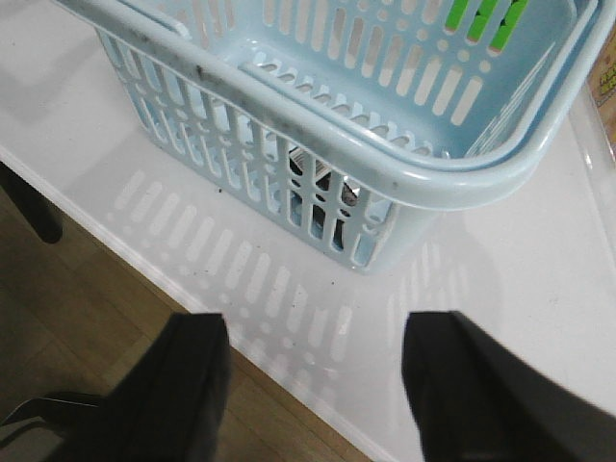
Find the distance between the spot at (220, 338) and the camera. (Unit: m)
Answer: Looks like 0.102 meters.
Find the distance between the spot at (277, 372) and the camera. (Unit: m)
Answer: Looks like 0.342 meters.
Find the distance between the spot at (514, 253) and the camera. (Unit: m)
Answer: Looks like 0.402 meters.
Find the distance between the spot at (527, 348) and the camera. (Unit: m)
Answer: Looks like 0.363 meters.
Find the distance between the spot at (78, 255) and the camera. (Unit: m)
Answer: Looks like 1.202 meters.
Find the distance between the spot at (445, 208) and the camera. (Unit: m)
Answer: Looks like 0.213 meters.
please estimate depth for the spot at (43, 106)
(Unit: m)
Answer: 0.439 meters from the camera.
